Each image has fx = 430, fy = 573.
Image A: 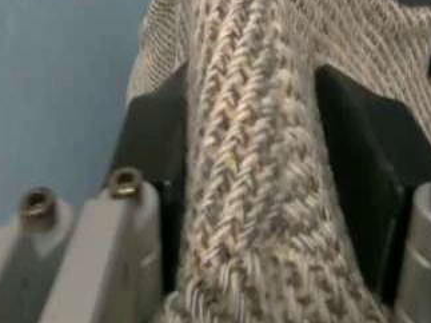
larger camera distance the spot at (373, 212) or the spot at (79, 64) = The spot at (79, 64)
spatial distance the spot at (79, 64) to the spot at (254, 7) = 52.2 centimeters
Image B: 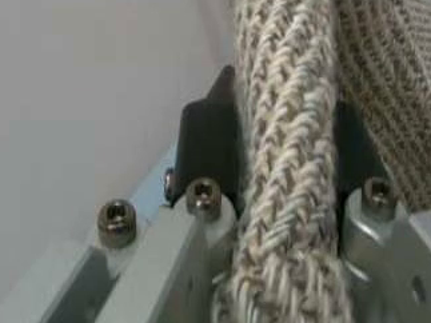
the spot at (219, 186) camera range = 10.7 centimeters
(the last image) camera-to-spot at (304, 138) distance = 10.6 centimeters
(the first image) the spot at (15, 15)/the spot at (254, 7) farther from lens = The spot at (15, 15)
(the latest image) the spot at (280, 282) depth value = 9.7 centimeters
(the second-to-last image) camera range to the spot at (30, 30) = 52.5 centimeters
